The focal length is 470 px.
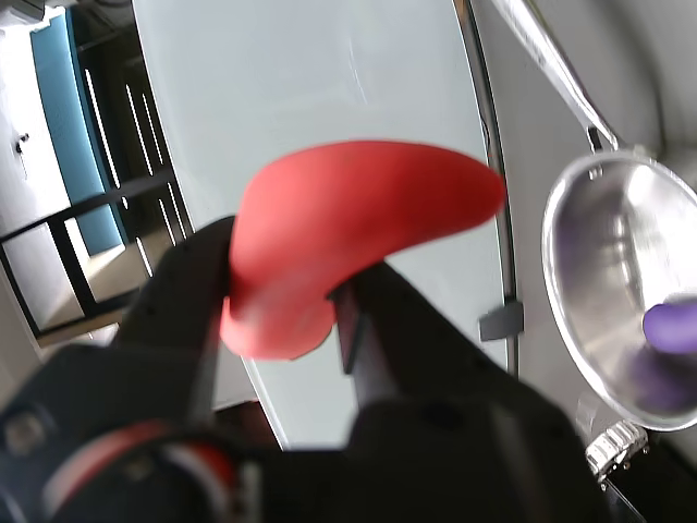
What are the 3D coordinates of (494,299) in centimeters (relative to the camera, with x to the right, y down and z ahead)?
(21.9, 4.8, 62.6)

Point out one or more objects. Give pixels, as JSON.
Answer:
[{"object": "red chilli", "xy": [350, 229]}]

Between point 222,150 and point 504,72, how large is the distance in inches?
13.24

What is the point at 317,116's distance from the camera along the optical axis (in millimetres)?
509

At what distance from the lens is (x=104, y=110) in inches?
117.46

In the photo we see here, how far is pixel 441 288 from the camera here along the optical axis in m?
0.600

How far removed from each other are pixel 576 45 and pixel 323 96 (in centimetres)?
28.4

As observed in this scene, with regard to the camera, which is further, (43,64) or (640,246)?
(43,64)

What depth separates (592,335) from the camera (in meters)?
0.365

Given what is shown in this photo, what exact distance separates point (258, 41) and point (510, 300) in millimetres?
471

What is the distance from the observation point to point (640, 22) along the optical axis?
261mm

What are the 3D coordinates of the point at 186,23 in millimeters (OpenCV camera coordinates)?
(-161, -258, 425)

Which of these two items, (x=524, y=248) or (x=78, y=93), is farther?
(x=78, y=93)

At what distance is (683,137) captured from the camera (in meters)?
0.270

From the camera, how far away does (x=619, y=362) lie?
344mm

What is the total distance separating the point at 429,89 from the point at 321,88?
13.2 centimetres

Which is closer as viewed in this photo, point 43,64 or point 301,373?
point 301,373

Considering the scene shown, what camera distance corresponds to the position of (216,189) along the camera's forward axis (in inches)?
20.17
